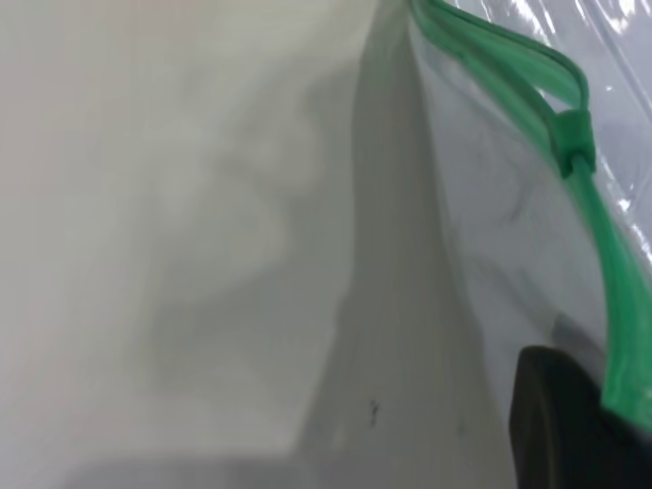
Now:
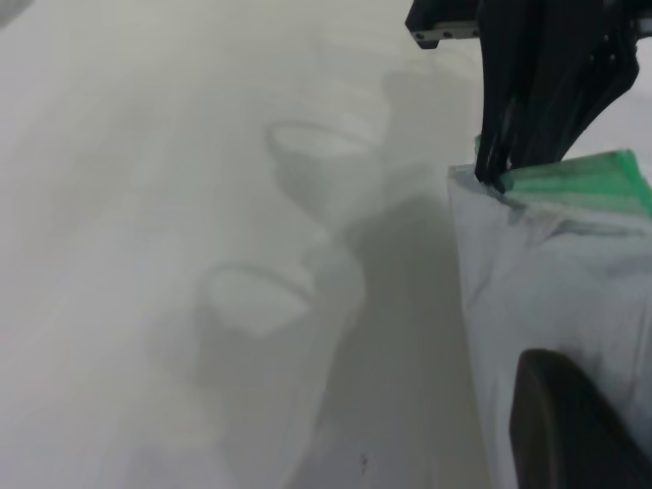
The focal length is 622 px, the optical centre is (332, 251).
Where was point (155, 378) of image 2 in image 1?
[65, 308]
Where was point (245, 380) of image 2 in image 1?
[194, 300]
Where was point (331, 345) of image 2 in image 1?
[316, 238]
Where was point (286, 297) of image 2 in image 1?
[251, 170]
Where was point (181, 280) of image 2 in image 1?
[96, 154]
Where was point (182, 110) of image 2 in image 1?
out of view
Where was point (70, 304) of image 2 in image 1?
out of view
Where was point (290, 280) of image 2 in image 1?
[257, 142]
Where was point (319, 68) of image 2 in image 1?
out of view
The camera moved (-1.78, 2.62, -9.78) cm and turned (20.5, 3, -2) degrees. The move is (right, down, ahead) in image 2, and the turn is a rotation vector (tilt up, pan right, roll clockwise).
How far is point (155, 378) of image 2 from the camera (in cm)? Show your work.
Same point in image 1: (65, 308)
Lens distortion: small
With the camera's turn undone = (65, 308) rotated by (-20.5, -3, 2) degrees = (-11, 544)
Disparity in x = -11 - 155 = -166 px
Pixels from centre = -11 - 332 = -343 px
Depth = (focal length * move right - pixels from centre * move ahead) / disparity = (622 * (-1.78) - (-343) * (-9.78)) / (-166) = (-1107.16 - 3354.54) / (-166) = -4461.7 / (-166) = 26.9 cm
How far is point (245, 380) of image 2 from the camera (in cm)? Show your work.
Same point in image 1: (194, 300)
Lens distortion: small
With the camera's turn undone = (194, 300) rotated by (-20.5, -3, 2) degrees = (137, 537)
Disparity in y = 537 - 380 = 157 px
Pixels from centre = 537 - 251 = 286 px
Depth = (focal length * move down - pixels from centre * move ahead) / disparity = (622 * 2.62 - 286 * (-9.78)) / 157 = (1629.64 - (-2797.08)) / 157 = 4426.72 / 157 = 28.2 cm
